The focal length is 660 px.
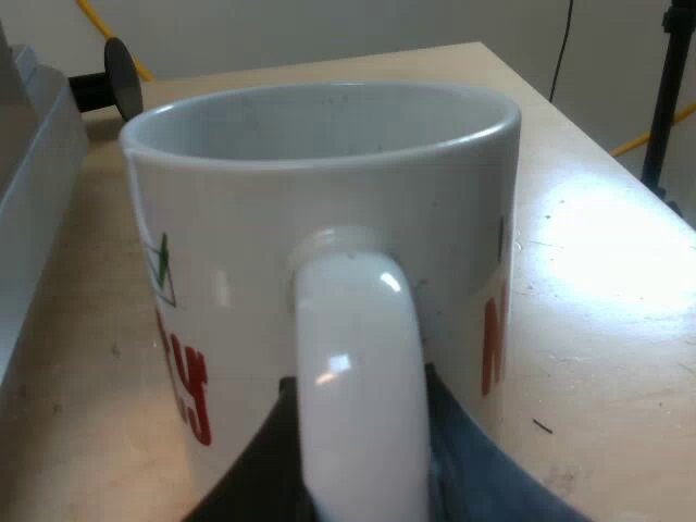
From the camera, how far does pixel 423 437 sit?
0.265 feet

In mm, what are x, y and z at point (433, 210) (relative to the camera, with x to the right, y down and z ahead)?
(14, -12, 124)

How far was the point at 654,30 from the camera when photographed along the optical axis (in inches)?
34.13

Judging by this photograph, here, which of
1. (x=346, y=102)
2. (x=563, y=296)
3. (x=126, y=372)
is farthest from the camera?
(x=563, y=296)

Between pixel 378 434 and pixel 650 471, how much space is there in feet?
0.447

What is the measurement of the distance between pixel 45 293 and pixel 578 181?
24.1 cm

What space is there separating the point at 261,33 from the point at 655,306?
0.713 m

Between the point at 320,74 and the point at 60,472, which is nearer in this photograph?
the point at 60,472

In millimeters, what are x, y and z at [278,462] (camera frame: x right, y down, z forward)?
(-9, 22, 78)

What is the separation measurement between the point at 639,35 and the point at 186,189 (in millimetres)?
898

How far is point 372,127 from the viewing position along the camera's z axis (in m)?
0.182

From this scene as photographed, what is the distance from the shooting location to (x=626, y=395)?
20.8 cm

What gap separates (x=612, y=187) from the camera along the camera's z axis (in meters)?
0.313

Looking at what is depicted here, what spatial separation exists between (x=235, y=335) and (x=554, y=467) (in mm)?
108

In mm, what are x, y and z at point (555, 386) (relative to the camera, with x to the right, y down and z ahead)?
(63, 36, 212)

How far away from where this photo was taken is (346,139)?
7.26 inches

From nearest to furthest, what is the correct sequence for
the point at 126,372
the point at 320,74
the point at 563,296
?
the point at 126,372, the point at 563,296, the point at 320,74

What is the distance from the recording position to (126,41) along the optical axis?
2.730 ft

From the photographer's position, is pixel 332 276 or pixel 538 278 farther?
pixel 538 278

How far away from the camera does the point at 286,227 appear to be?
0.116 metres

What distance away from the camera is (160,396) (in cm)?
21.7

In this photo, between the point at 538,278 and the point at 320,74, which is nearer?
the point at 538,278

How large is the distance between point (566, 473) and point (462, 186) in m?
0.100
